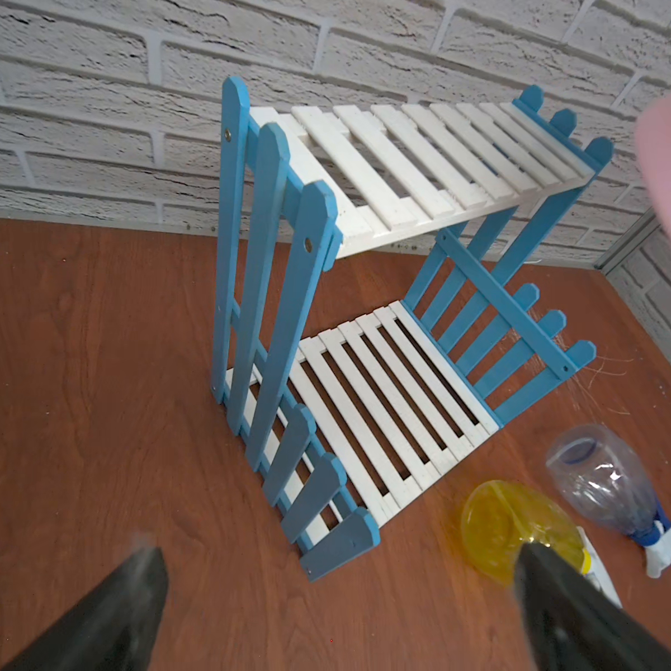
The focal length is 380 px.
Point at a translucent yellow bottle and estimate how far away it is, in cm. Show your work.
Location: (507, 515)
Edge pixels: (461, 538), (573, 521)
Apparent size = √((573 − 461)² + (538 − 521)²) = 113 px
True size ≈ 10.9 cm
Depth = focal length × true size ÷ apparent size = 380 × 10.9 ÷ 113 = 36.7 cm
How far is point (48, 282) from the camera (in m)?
0.426
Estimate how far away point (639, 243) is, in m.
0.785
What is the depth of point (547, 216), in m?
0.366
